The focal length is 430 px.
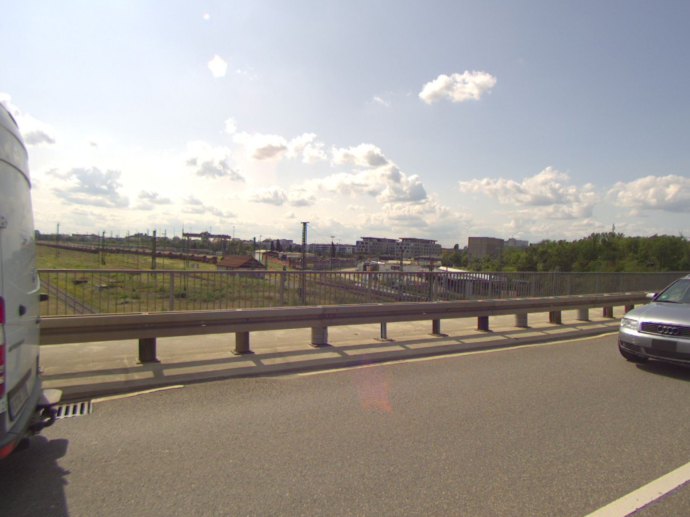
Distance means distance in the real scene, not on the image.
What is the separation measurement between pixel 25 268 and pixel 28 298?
17cm

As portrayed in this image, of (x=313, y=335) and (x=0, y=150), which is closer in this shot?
(x=0, y=150)

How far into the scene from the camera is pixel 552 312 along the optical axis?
10763 mm

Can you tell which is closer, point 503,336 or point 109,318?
point 109,318

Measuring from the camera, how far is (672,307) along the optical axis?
21.2 feet

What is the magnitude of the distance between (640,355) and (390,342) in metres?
3.93

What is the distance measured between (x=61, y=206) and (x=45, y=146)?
38cm

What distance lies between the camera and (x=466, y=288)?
514 inches

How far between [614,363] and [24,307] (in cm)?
757

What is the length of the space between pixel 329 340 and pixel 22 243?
5408 mm

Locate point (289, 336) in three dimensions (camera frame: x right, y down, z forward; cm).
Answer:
(-99, 134, 769)

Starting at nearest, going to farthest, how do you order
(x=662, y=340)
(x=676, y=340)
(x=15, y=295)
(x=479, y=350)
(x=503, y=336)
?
(x=15, y=295), (x=676, y=340), (x=662, y=340), (x=479, y=350), (x=503, y=336)

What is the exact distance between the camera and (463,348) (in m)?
7.74

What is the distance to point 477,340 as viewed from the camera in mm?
8249

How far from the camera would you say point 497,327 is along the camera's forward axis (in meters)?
9.39

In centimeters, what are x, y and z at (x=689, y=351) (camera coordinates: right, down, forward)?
(476, 124, 616)

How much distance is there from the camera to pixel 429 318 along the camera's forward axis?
351 inches

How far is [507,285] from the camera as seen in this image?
14.2m

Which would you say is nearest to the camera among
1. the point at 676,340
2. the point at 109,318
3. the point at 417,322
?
the point at 109,318

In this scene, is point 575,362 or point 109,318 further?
point 575,362

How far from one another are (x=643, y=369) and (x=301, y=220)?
69802 millimetres

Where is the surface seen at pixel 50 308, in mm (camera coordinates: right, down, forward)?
(-1773, 289, 2553)

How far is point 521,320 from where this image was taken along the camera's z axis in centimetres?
995
